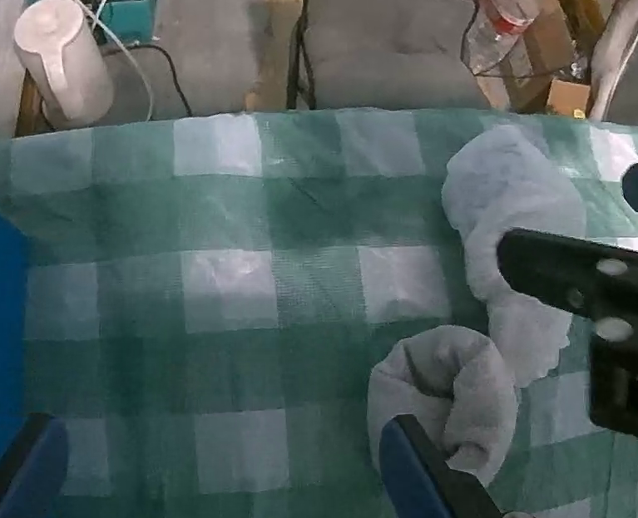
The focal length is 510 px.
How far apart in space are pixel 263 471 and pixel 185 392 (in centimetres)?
4.1

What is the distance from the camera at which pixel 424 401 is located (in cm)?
16.5

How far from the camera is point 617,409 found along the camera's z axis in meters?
0.08

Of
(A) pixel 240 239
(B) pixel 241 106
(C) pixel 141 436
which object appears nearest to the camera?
(C) pixel 141 436

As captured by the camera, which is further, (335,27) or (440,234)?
(335,27)

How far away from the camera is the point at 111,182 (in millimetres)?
185

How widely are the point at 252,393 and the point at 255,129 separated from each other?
4.08 inches

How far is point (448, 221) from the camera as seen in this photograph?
8.17 inches

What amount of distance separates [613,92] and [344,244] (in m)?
1.00

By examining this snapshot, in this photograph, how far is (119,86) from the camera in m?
0.93

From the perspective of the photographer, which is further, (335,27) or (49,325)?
(335,27)

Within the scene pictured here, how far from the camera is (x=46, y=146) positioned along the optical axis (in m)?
0.18

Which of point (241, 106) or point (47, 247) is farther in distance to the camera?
point (241, 106)

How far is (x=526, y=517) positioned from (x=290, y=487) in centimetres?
11.4

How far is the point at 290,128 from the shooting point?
204mm

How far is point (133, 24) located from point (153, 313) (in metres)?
0.92

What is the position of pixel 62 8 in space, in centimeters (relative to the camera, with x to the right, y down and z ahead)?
(-39.9, -42.2, 68.7)

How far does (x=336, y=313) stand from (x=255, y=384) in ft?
0.13

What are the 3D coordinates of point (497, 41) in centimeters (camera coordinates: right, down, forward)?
(39.6, -45.6, 97.0)

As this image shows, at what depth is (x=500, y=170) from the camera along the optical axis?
0.17 metres

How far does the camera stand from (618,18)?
0.83m

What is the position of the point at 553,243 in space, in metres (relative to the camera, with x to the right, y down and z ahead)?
(0.062, -0.005, 0.124)

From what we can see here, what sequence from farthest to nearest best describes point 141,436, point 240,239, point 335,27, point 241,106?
point 241,106 > point 335,27 > point 240,239 > point 141,436
